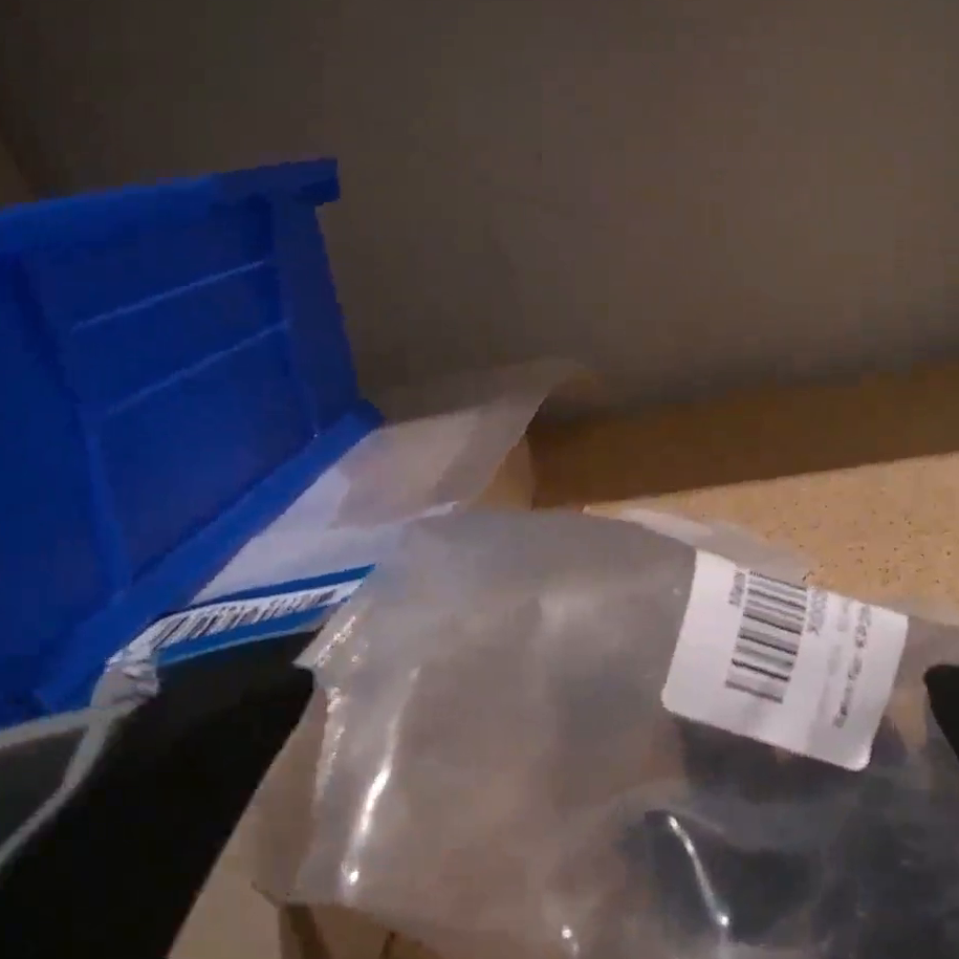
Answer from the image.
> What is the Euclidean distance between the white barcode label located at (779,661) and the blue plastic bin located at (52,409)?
~126 mm
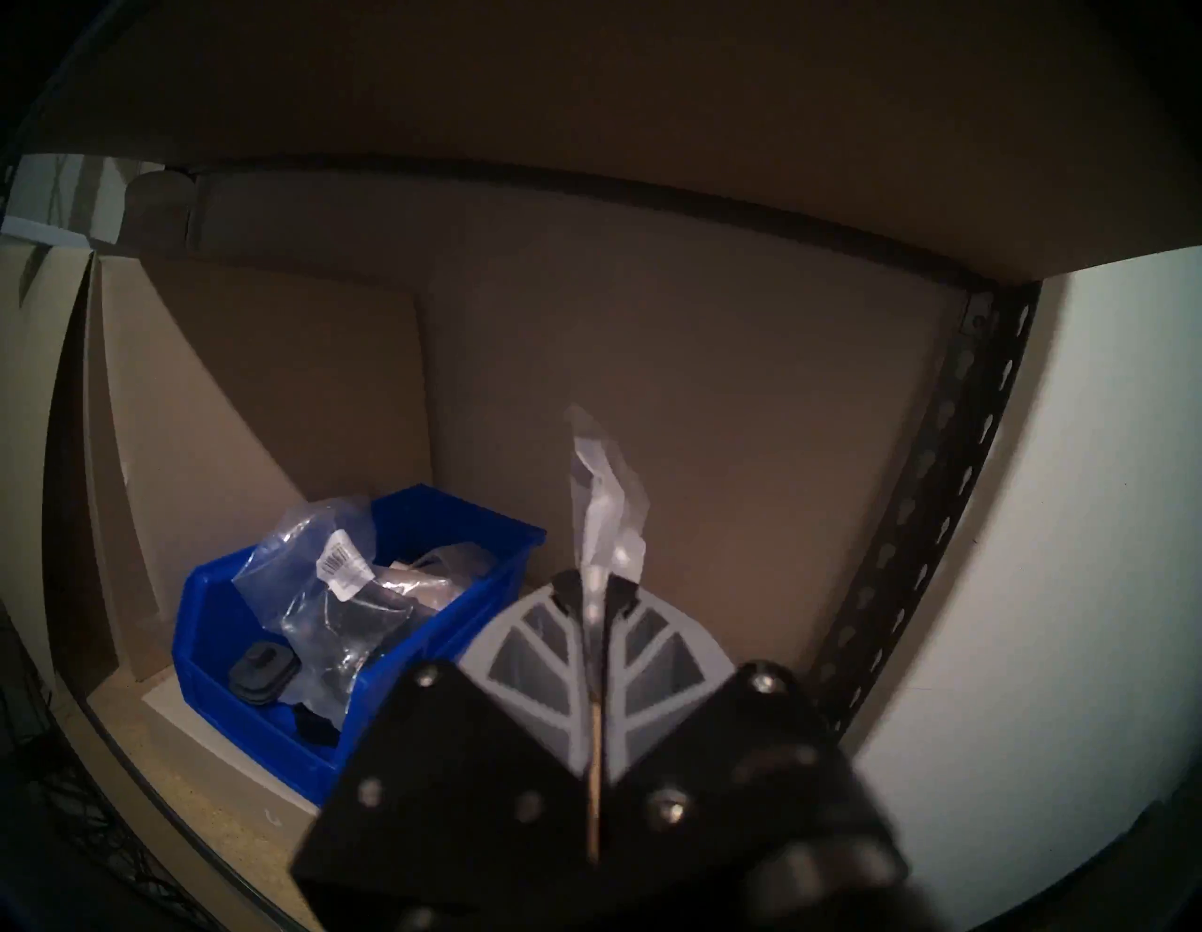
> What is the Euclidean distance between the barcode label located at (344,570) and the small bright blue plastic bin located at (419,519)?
~113 mm
